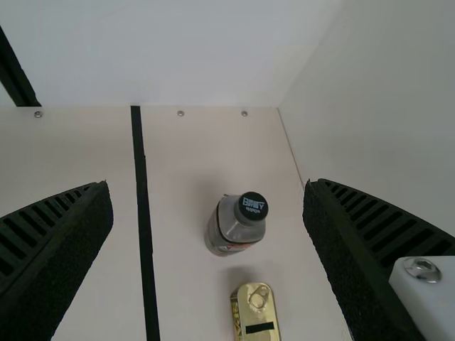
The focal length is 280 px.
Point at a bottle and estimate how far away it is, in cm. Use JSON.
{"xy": [236, 226], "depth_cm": 35.0}
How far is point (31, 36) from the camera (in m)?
0.388
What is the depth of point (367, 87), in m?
0.403
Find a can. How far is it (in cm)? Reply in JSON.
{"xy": [252, 301], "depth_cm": 40.1}
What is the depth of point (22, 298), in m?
0.061
